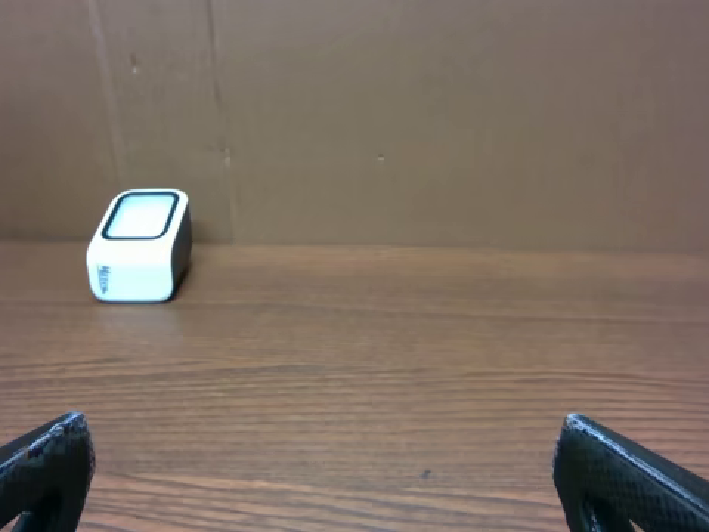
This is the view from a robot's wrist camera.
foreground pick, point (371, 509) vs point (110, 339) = point (371, 509)
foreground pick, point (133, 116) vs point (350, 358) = point (350, 358)
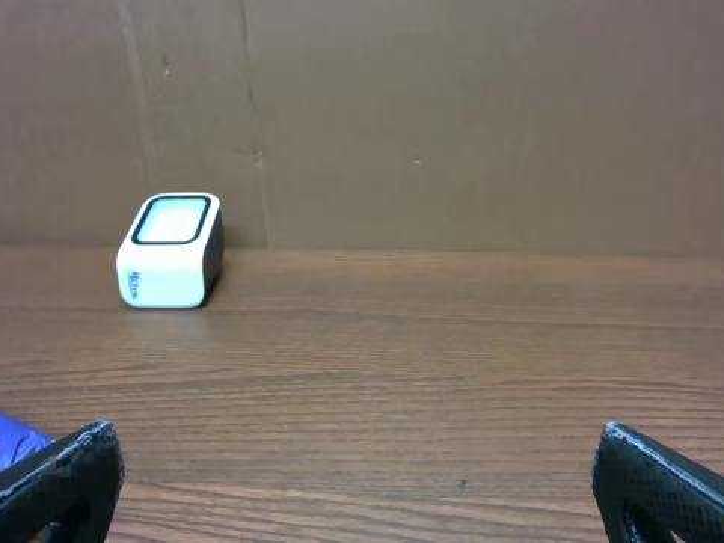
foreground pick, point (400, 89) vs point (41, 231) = point (400, 89)
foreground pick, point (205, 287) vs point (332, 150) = point (205, 287)
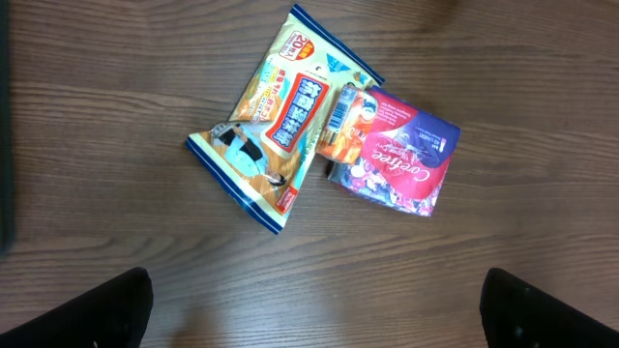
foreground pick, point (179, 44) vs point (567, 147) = point (179, 44)
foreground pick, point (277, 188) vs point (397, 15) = point (277, 188)
